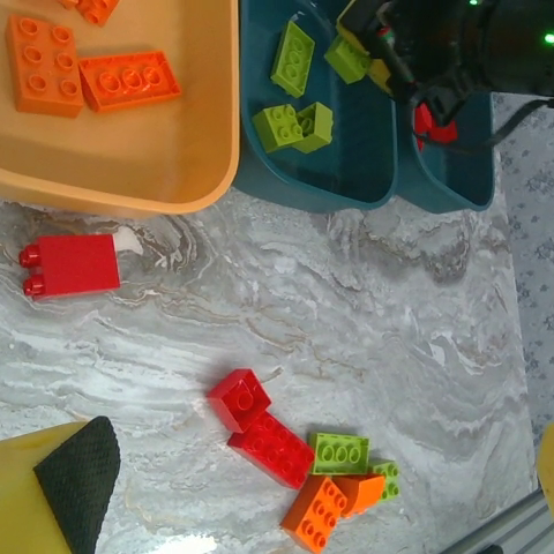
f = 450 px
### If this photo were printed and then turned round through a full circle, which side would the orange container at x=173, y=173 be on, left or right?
left

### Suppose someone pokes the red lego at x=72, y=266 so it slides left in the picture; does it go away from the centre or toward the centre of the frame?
away from the centre

